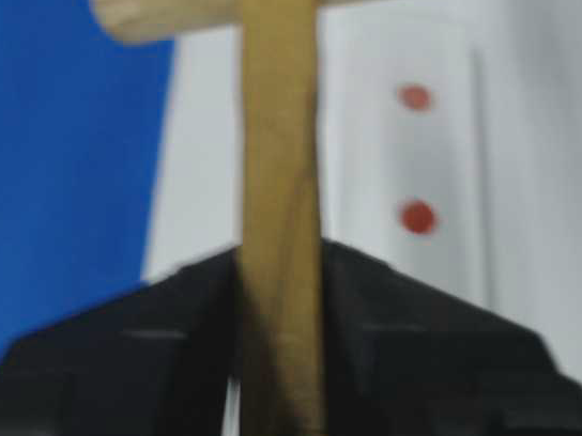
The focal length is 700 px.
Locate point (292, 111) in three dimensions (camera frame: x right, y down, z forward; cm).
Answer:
(0.0, -2.0, 13.1)

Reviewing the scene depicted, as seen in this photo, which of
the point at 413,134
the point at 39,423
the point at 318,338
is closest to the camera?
the point at 39,423

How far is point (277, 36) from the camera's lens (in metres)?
0.136

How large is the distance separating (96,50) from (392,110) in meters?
0.139

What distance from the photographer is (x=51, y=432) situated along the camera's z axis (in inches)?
2.52

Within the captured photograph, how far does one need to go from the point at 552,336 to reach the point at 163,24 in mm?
221

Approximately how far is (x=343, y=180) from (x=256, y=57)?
0.556 ft

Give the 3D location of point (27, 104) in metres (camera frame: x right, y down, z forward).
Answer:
(-0.116, -0.050, 0.306)

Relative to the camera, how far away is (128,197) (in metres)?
0.295

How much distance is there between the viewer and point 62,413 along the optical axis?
0.218 feet

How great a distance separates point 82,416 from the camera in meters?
0.066

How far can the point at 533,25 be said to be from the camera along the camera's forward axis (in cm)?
37.2

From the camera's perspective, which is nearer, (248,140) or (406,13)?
(248,140)

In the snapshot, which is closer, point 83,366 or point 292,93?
point 83,366

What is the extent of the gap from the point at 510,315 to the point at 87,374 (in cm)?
25.4

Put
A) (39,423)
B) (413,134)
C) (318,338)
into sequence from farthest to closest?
(413,134)
(318,338)
(39,423)

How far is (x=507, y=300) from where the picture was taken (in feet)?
0.985

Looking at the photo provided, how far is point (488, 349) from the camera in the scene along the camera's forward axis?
0.079m

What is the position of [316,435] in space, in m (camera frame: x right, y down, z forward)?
(0.004, 0.037, 0.117)

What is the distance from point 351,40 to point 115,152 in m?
0.123

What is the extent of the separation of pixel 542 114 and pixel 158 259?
0.663 ft

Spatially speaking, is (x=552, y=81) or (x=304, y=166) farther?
(x=552, y=81)

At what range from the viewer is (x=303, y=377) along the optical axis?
0.391 ft
